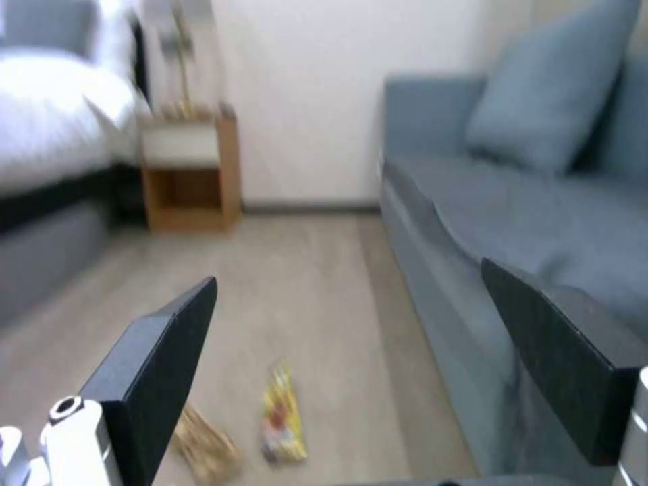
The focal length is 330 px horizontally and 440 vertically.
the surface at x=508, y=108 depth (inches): 50.2
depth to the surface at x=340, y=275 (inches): 50.3
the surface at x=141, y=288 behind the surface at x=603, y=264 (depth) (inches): 28.6
